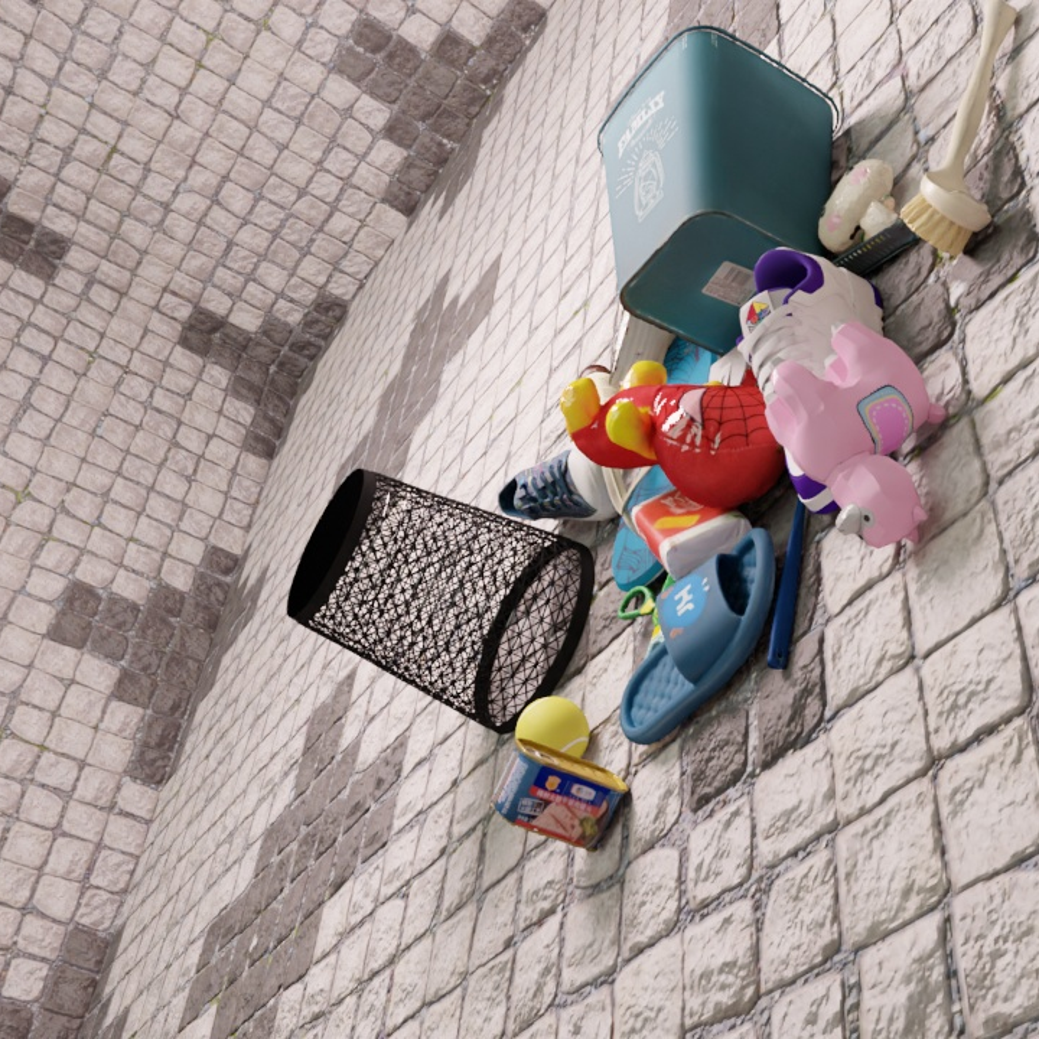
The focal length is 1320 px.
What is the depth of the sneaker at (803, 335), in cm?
102.5
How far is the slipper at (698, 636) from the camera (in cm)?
104.4
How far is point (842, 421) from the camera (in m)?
0.884
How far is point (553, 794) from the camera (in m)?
1.048
